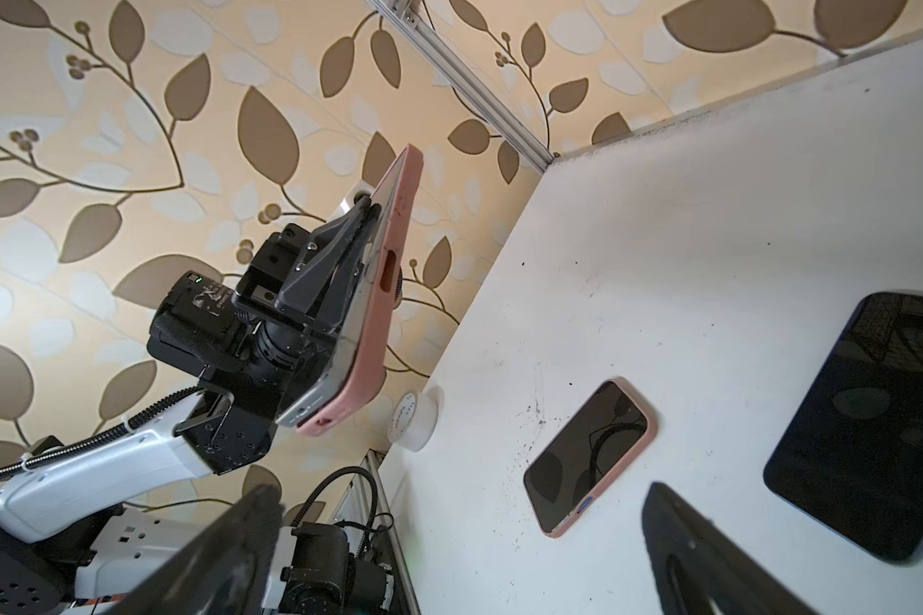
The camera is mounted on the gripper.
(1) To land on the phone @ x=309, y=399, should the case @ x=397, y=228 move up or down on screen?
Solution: down
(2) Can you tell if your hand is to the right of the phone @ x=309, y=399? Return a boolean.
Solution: True
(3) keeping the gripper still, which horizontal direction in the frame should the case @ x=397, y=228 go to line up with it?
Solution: right
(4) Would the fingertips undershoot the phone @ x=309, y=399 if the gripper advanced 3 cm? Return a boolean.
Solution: True
